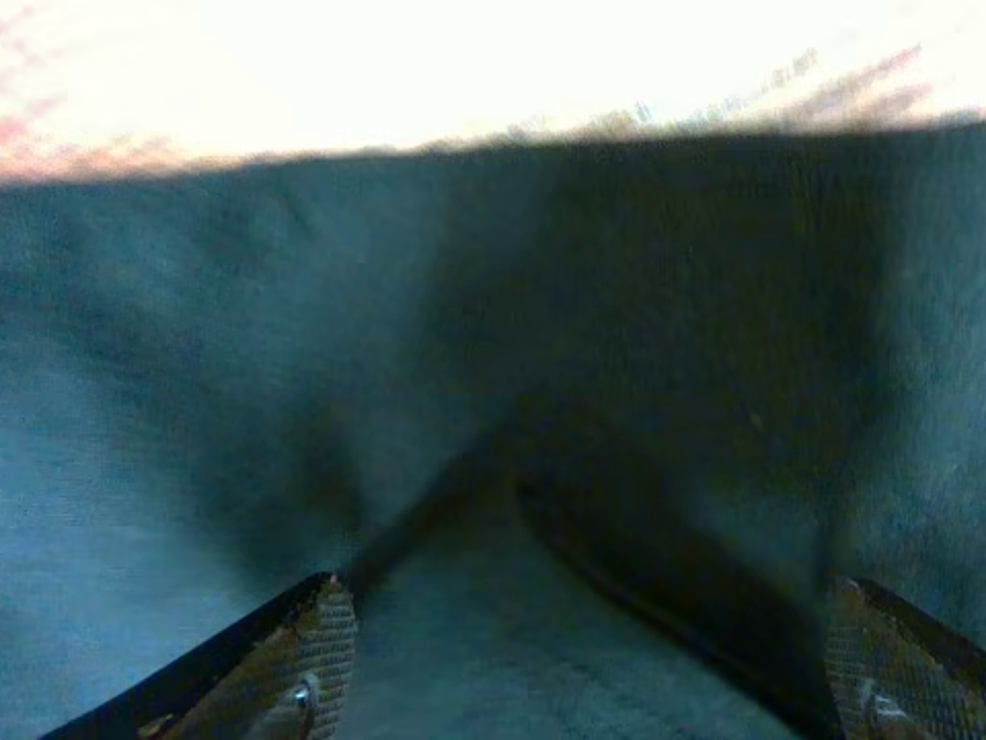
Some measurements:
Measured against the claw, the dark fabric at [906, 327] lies right.
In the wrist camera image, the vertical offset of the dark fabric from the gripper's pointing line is 4 centimeters up.
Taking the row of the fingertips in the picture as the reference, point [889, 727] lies below it.
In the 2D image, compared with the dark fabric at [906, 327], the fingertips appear lower.
